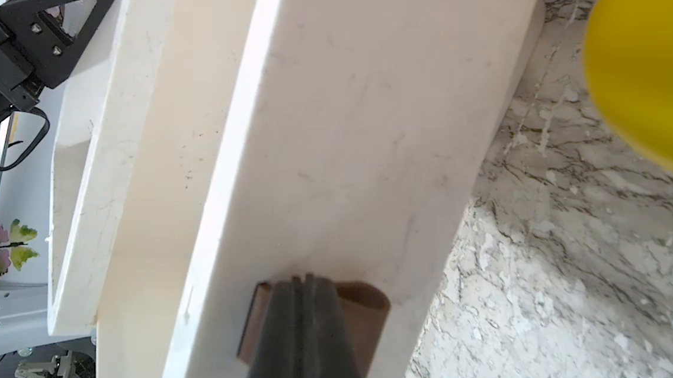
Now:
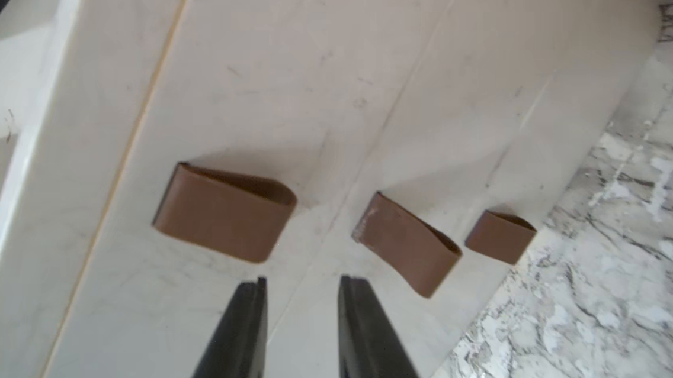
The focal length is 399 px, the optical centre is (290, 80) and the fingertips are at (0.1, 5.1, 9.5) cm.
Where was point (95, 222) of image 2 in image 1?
[136, 150]
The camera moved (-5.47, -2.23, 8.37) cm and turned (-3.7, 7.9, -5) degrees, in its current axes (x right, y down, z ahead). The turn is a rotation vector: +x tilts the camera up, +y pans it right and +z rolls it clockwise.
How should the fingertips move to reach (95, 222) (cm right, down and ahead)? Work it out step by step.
Match in image 1: (136, 150)
Lens distortion: small
Without the rotation = (136, 150) rotated by (3.7, -7.9, 5) degrees = (66, 111)
Shift in y = 111 − 222 = -111 px
Pixels from centre = 111 − 80 = 31 px
Depth = (focal length × move down − pixels from centre × move ahead) / shift = (399 × (-2.23) − 31 × 8.37) / (-111) = (-889.77 − 259.47) / (-111) = -1149.24 / (-111) = 10.4 cm
Right of the camera ≈ -5.1 cm
Down from the camera ≈ 3.5 cm
From the fingertips = (right, down, depth) − fingertips = (-5.1, 3.5, 10.4) − (0.1, 5.1, 9.5) = (-5.2, -1.6, 0.9) cm
Is that point where the fingertips would close? no
